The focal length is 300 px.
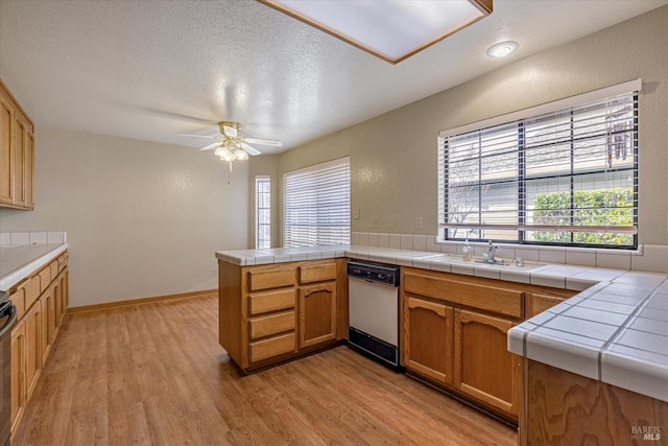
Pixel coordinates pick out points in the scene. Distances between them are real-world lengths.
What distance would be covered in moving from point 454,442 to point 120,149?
16.4ft

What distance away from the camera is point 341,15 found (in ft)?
4.61

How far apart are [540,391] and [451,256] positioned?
188 centimetres

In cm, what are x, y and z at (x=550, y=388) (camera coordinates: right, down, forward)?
(52, 39, 72)

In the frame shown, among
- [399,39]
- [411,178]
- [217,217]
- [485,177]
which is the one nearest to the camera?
[399,39]

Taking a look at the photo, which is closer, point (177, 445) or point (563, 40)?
point (177, 445)

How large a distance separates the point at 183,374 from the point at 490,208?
2.82 m

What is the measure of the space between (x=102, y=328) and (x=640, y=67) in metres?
5.17

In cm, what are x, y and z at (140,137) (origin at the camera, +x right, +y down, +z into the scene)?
(-271, -120, 424)

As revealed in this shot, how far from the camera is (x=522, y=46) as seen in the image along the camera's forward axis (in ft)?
6.70

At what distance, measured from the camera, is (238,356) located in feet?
8.04

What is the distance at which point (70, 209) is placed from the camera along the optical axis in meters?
3.94

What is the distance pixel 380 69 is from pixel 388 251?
1568 mm

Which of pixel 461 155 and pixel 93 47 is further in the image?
pixel 461 155

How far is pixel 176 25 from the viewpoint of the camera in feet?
5.96

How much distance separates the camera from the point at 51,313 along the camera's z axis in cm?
282

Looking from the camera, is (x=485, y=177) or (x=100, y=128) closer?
(x=485, y=177)

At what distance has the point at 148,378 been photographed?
93.6 inches

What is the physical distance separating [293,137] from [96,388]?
3.39 metres

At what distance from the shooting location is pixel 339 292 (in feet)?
9.51

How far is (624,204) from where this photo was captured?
1.82 meters

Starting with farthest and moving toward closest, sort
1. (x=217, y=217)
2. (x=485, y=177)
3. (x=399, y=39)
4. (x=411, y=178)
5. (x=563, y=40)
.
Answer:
1. (x=217, y=217)
2. (x=411, y=178)
3. (x=485, y=177)
4. (x=563, y=40)
5. (x=399, y=39)

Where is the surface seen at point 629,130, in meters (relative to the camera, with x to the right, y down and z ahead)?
(1.75, -0.55, 1.79)
